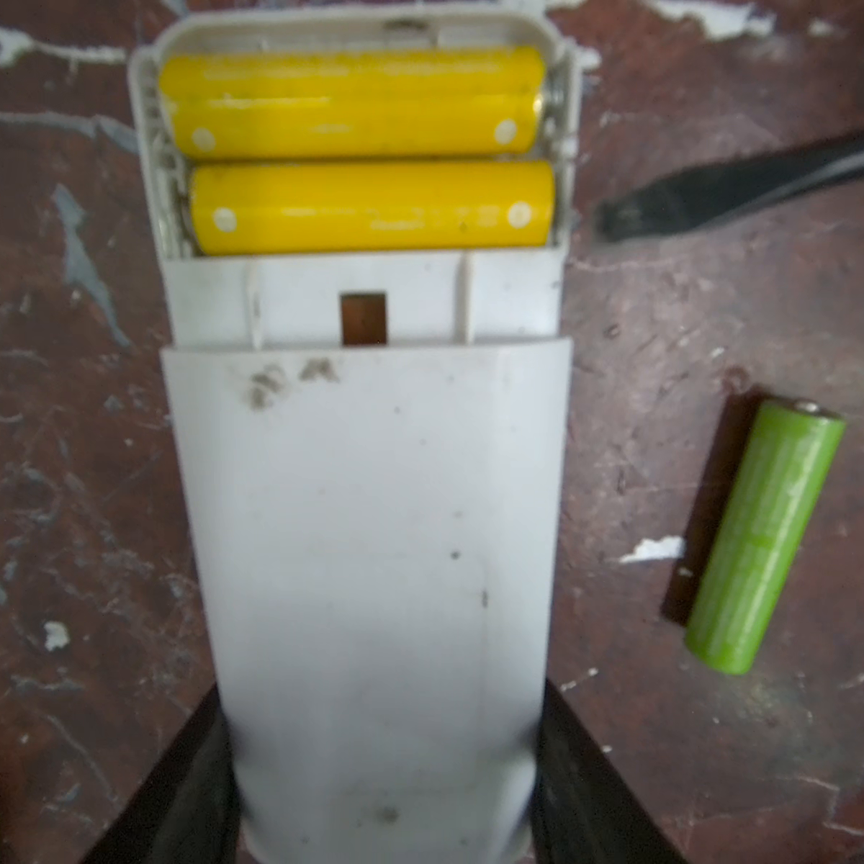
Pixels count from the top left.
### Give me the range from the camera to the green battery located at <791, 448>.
7.1 cm.

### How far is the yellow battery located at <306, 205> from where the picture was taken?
6.0 cm.

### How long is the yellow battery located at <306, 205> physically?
4.5 cm.

